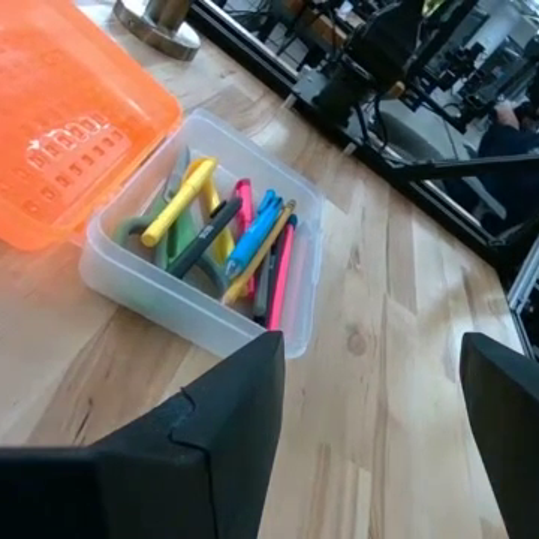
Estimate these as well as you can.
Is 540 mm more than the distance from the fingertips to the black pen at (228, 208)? Yes
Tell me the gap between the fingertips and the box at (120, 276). 175 mm
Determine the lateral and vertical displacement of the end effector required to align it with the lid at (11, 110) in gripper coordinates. 208 mm left, then 50 mm up
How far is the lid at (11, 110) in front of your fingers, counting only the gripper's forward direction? 211 mm
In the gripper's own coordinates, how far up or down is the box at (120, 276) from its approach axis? 27 mm down
